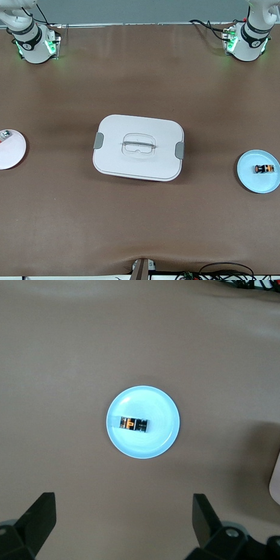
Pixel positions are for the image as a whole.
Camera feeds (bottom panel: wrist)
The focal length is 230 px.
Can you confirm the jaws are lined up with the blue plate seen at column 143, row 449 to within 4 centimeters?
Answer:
no
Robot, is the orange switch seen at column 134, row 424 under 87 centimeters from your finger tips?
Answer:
yes
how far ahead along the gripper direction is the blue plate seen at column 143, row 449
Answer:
44.2 centimeters
